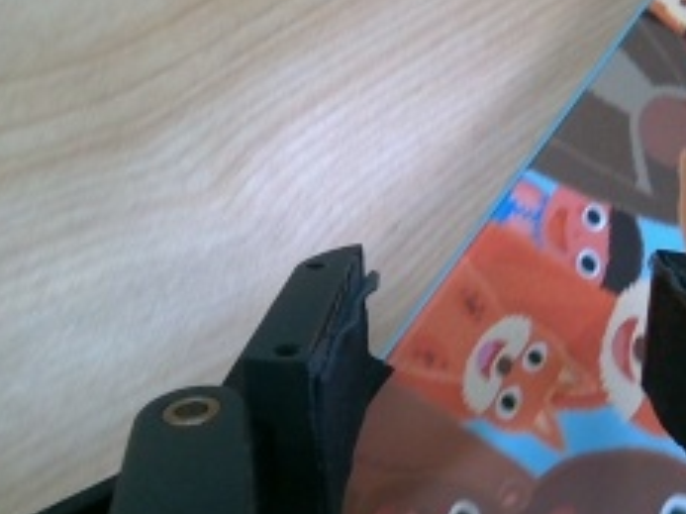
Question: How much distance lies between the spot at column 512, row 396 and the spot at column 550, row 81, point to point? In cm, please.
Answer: They're about 8.4 centimetres apart.

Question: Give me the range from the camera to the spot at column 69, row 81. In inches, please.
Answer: 5.1 inches or so.

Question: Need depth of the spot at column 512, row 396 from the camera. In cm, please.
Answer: Maybe 10.7 centimetres.

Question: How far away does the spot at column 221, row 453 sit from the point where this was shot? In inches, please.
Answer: 2.5 inches.

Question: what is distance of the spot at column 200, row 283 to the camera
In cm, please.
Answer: 12.3 centimetres, roughly.

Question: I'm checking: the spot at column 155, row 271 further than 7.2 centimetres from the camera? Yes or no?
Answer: Yes

